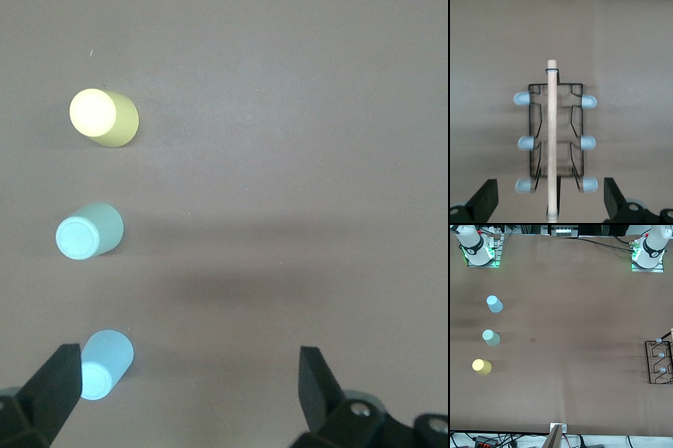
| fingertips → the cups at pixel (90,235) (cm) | 34 |
